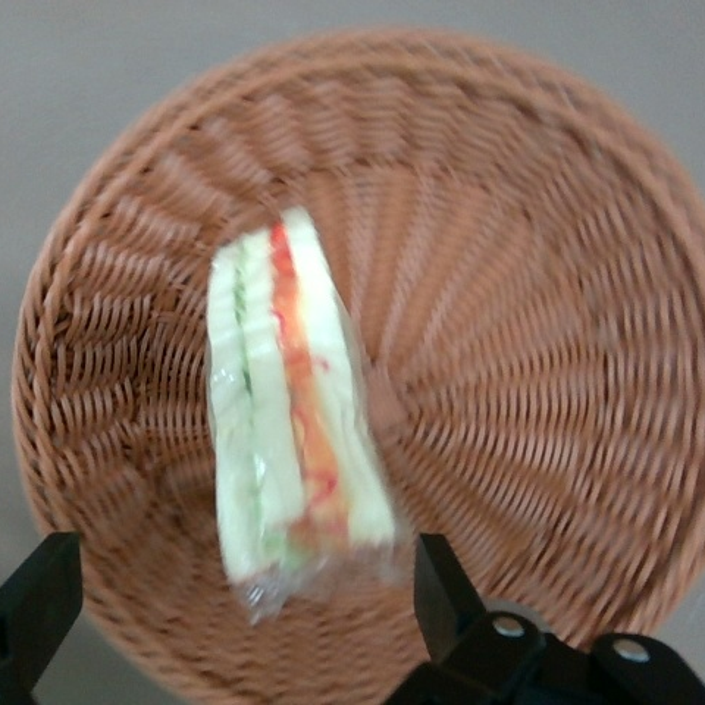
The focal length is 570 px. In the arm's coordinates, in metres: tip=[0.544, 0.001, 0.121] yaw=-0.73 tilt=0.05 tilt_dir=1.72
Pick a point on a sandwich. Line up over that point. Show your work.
Sandwich: at (284, 426)
Spot straight below the gripper: (252, 542)
Error right in the image ≈ 0.009 m
Error up in the image ≈ 0.031 m
Image right, in the arm's axes = (cos(yaw), sin(yaw)) = (cos(-0.73), sin(-0.73)) = (0.745, -0.667)
Image up, in the arm's axes = (-sin(yaw), cos(yaw)) = (0.667, 0.745)
Move = error right * image right + error up * image up = 0.009 * (0.745, -0.667) + 0.031 * (0.667, 0.745) = (0.027, 0.017) m
Target = tip + move = (0.544, 0.001) + (0.027, 0.017) = (0.571, 0.018) m
Length of the move = sqrt(0.027^2 + 0.017^2) = 0.032 m
Lined up already (within 0.02 m)? 0.032 >= 0.02, so no
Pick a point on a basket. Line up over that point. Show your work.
Basket: at (541, 281)
Spot straight below the gripper: (252, 542)
Error right in the image ≈ 0.120 m
Error up in the image ≈ 0.074 m
Image right, in the arm's axes = (cos(yaw), sin(yaw)) = (cos(-0.73), sin(-0.73)) = (0.745, -0.667)
Image up, in the arm's axes = (-sin(yaw), cos(yaw)) = (0.667, 0.745)
Move = error right * image right + error up * image up = 0.120 * (0.745, -0.667) + 0.074 * (0.667, 0.745) = (0.139, -0.025) m
Target = tip + move = (0.544, 0.001) + (0.139, -0.025) = (0.683, -0.024) m
Length of the move = sqrt(0.139^2 + (-0.025)^2) = 0.141 m
Lined up already (within 0.02 m)? 0.141 >= 0.02, so no
